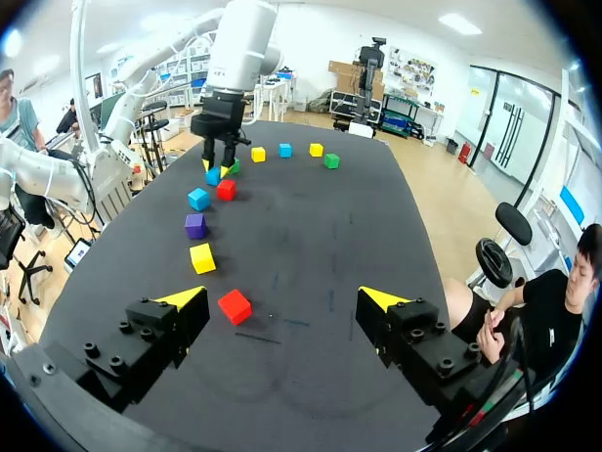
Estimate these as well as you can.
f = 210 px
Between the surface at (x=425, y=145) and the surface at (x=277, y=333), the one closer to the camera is the surface at (x=277, y=333).
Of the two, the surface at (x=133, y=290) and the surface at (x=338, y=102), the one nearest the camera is the surface at (x=133, y=290).
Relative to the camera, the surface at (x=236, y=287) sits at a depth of 10.8 inches.
